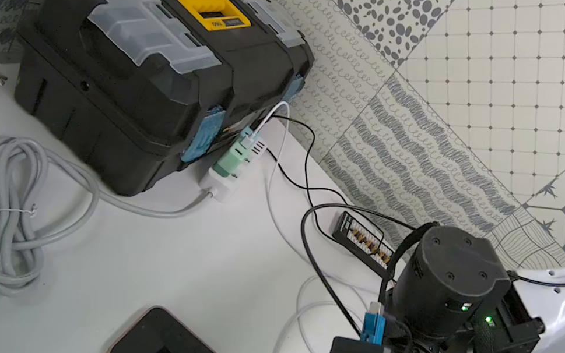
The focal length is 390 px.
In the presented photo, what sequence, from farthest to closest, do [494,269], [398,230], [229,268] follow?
[398,230]
[229,268]
[494,269]

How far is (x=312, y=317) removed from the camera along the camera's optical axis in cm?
59.9

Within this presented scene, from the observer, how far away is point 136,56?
478mm

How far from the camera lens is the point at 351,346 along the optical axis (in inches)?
9.58

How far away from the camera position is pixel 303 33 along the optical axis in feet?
2.841

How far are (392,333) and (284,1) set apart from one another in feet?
2.487

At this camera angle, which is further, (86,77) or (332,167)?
(332,167)

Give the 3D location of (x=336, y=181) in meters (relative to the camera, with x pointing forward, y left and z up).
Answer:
(0.915, -0.131, -0.010)

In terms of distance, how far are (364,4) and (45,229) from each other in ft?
2.032

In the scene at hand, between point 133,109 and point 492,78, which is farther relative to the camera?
point 492,78

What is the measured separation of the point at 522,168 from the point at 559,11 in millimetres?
273

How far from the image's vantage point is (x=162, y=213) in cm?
58.4

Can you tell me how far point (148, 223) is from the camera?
0.569m

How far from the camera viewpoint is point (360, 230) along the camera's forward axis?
782mm

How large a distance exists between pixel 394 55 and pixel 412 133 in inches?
6.06

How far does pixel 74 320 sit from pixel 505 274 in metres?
0.412

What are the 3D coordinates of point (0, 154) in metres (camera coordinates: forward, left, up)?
(0.507, 0.287, 0.023)

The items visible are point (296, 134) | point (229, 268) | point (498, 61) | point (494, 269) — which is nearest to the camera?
point (494, 269)

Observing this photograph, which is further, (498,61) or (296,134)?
(296,134)

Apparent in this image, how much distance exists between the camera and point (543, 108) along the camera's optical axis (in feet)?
2.048

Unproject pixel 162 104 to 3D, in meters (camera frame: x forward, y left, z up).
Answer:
(0.481, 0.124, 0.076)

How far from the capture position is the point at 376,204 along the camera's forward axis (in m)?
0.873

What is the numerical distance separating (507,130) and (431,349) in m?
0.546
